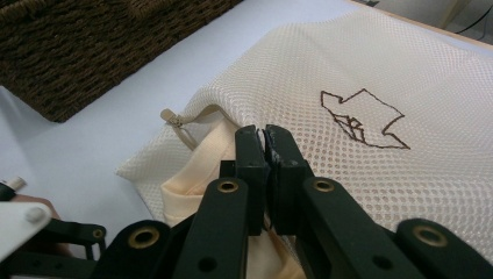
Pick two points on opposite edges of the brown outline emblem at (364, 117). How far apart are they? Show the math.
Real span ~ 8.9 cm
Opposite edges: (322, 91), (405, 143)
Span in pixels = sqrt((405 - 322)**2 + (143 - 91)**2) = 98 px
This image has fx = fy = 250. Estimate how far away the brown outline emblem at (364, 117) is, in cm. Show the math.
Distance from the camera = focal length * real span / span in pixels = 250 * 8.9 / 98 = 22.7 cm
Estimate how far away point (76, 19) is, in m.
0.25
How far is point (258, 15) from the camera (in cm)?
37.5
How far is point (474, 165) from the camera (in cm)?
19.9
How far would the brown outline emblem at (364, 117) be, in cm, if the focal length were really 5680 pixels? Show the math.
Distance from the camera = focal length * real span / span in pixels = 5680 * 8.9 / 98 = 515.8 cm
